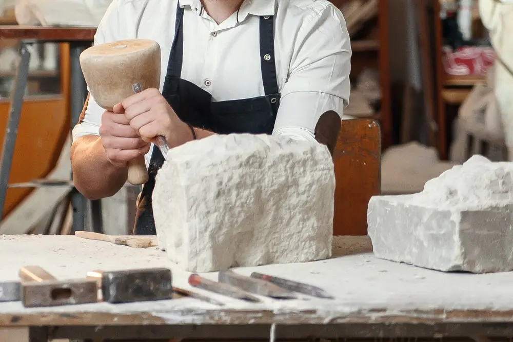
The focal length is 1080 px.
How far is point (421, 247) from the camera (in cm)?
199.1
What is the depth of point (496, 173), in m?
2.00
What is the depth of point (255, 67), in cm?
255.3
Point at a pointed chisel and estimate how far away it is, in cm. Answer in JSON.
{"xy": [293, 286], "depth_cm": 183.0}
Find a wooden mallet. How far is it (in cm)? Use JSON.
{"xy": [121, 80], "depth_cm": 209.6}
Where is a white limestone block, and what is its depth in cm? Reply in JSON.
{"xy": [245, 203], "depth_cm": 199.3}
